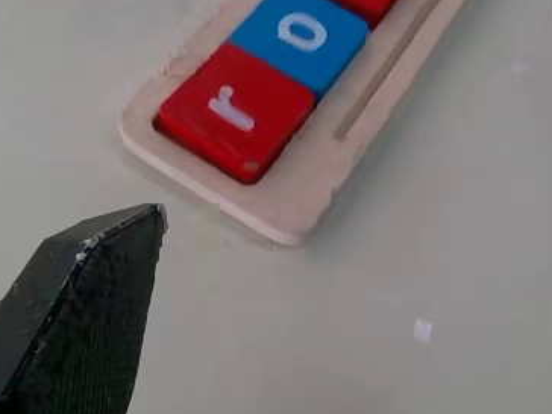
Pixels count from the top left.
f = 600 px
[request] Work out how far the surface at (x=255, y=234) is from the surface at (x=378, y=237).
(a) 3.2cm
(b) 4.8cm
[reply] (a)
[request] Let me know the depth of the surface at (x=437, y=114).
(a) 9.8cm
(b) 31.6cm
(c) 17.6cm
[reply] (c)
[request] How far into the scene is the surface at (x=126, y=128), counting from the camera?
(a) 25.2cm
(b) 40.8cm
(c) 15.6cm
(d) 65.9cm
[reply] (c)
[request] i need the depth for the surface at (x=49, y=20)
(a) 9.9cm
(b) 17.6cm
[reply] (b)
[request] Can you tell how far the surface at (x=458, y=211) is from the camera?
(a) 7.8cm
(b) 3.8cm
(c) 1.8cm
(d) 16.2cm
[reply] (d)
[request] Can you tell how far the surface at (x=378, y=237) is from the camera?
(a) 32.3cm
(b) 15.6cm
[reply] (b)
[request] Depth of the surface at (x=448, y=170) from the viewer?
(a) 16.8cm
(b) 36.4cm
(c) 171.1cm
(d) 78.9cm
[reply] (a)
